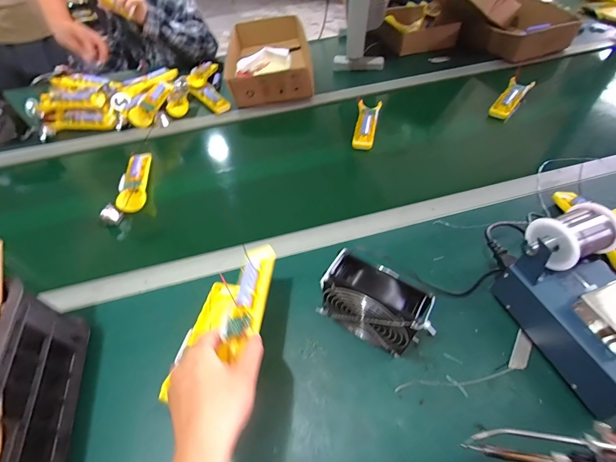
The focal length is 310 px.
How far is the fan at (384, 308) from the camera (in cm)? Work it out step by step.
Endpoints: (326, 270), (434, 335)
Actual size ≈ 16.2 cm
Size in pixels = √((434 − 326)² + (335 − 270)²) = 126 px
Distance from the camera = focal length × actual size ÷ size in pixels = 310 × 16.2 ÷ 126 = 39.9 cm
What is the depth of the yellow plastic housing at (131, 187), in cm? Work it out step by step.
Endpoints: (142, 153), (127, 213)
Actual size ≈ 13.0 cm
Size in pixels = √((142 − 127)² + (213 − 153)²) = 62 px
Distance from the camera = focal length × actual size ÷ size in pixels = 310 × 13.0 ÷ 62 = 65.0 cm
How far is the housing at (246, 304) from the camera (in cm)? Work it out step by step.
Endpoints: (269, 244), (228, 364)
Actual size ≈ 15.7 cm
Size in pixels = √((269 − 228)² + (364 − 244)²) = 127 px
Distance from the camera = focal length × actual size ÷ size in pixels = 310 × 15.7 ÷ 127 = 38.3 cm
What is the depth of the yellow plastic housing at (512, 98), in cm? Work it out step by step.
Endpoints: (532, 81), (502, 120)
Actual size ≈ 12.3 cm
Size in pixels = √((532 − 502)² + (120 − 81)²) = 49 px
Distance from the camera = focal length × actual size ÷ size in pixels = 310 × 12.3 ÷ 49 = 77.8 cm
